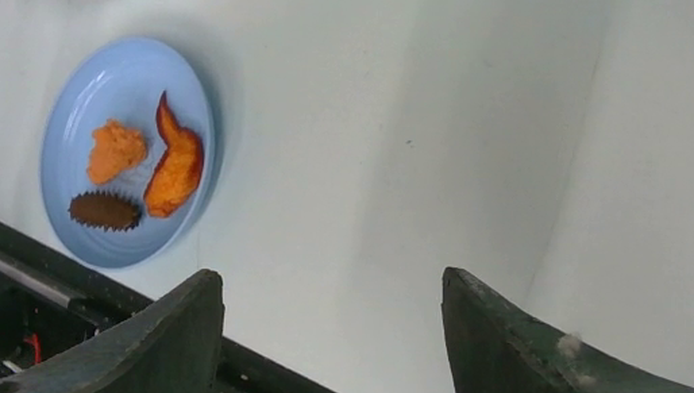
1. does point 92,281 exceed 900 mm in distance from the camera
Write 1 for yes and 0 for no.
0
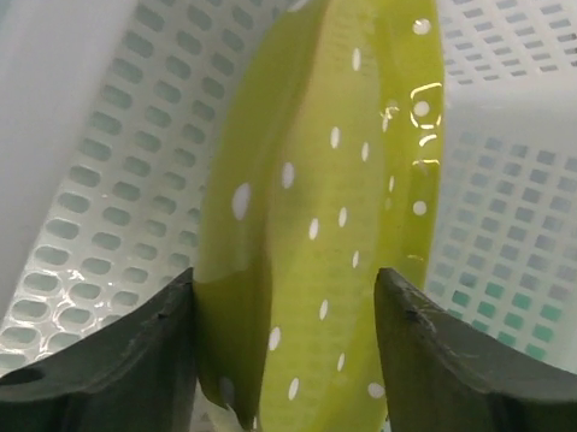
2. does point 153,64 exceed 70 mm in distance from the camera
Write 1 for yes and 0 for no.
1
